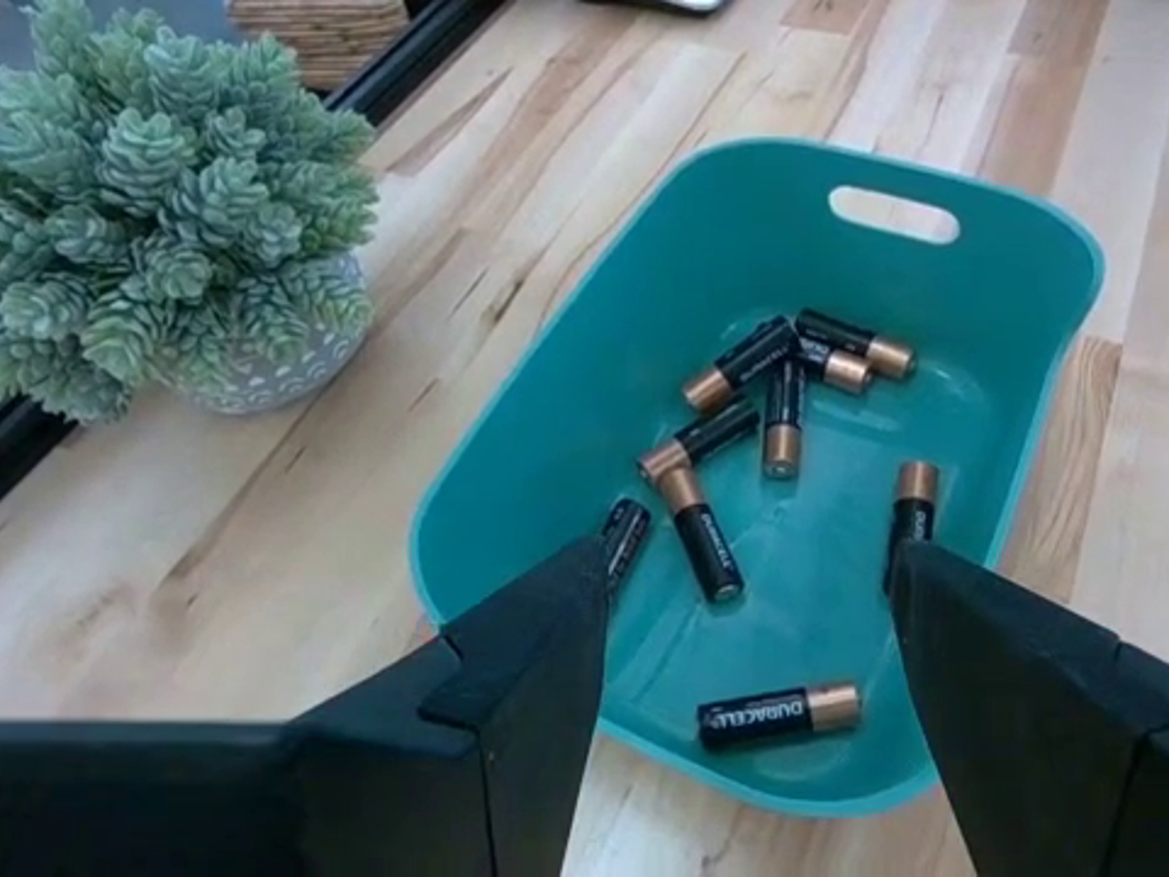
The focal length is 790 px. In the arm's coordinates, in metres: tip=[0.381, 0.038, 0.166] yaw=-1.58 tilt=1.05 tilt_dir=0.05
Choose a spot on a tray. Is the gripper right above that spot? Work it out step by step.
Tray: pixel (624, 388)
Spot straight below the gripper: (769, 857)
Gap right in the picture: about -0.041 m
Gap up in the picture: about 0.144 m
Picture right, in the arm's axes = (cos(yaw), sin(yaw)) = (cos(-1.58), sin(-1.58)) = (-0.009, -1.000)
Picture up, in the arm's axes = (-sin(yaw), cos(yaw)) = (1.000, -0.009)
Move = gap right * picture right + gap up * picture up = -0.041 * (-0.009, -1.000) + 0.144 * (1.000, -0.009) = (0.144, 0.040) m
New position = tip + move = (0.381, 0.038) + (0.144, 0.040) = (0.525, 0.078) m
Distance to move = sqrt(0.144^2 + 0.040^2) = 0.149 m
Lined up (within 0.02 m)? 0.149 >= 0.02, so no
